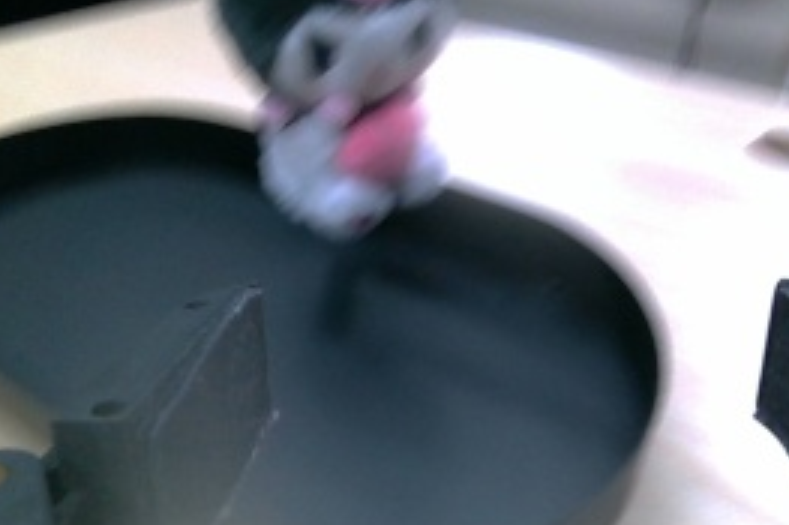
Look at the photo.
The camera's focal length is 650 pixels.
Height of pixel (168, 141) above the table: 1.7 centimetres
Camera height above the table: 15.5 centimetres
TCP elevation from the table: 8.4 centimetres
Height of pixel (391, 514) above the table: 0.0 centimetres
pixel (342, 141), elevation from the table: 7.3 centimetres
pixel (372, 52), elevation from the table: 9.9 centimetres
